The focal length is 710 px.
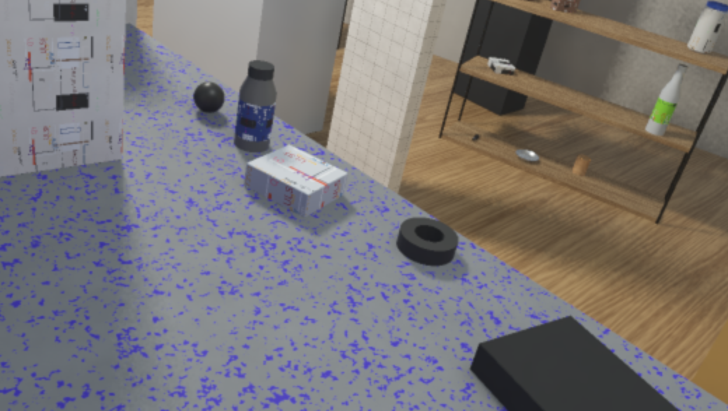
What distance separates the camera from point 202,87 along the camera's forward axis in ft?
2.958

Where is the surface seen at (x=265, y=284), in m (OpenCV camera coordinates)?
(-0.089, 0.071, 0.640)

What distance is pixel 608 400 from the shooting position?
21.62 inches

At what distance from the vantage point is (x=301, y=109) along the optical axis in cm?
238.7

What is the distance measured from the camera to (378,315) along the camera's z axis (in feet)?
2.080

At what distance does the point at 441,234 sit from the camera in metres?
0.744

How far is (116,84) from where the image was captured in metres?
0.731

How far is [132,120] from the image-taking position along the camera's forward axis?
34.00 inches

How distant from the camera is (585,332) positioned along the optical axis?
0.621m

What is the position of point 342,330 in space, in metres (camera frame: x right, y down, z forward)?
(-0.018, 0.107, 0.607)

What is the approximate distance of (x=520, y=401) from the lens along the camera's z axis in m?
0.547
